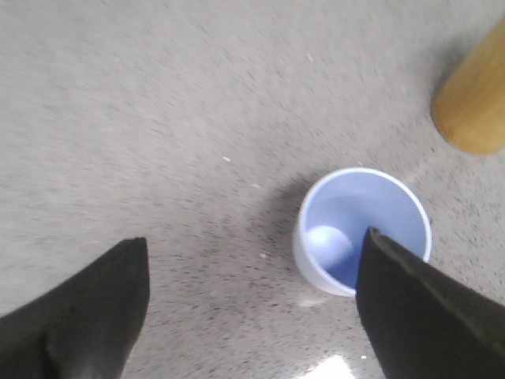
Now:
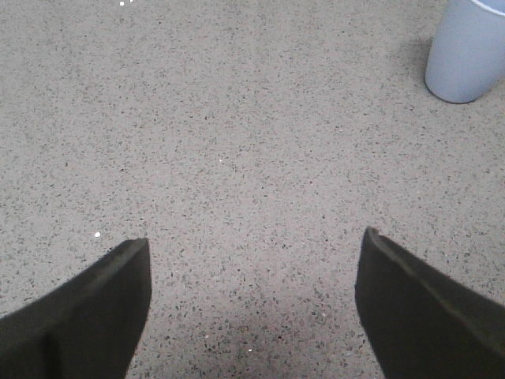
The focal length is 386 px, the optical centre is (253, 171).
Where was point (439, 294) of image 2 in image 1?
on the gripper
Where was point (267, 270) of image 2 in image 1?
out of view
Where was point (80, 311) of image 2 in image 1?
on the gripper
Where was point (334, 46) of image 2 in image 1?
[179, 230]
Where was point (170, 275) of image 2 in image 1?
out of view
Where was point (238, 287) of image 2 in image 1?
out of view
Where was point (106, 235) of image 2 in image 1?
out of view
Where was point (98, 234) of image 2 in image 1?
out of view
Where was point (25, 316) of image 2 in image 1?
on the gripper
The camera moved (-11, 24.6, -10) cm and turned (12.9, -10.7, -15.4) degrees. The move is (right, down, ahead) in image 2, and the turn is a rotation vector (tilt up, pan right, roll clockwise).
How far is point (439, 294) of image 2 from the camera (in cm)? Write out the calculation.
Same point in image 1: it moves with the camera, so can't triangulate
Depth ≈ 7.7 cm
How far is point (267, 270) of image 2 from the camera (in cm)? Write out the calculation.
Same point in image 1: out of view, so can't triangulate
Depth ≈ 28.6 cm
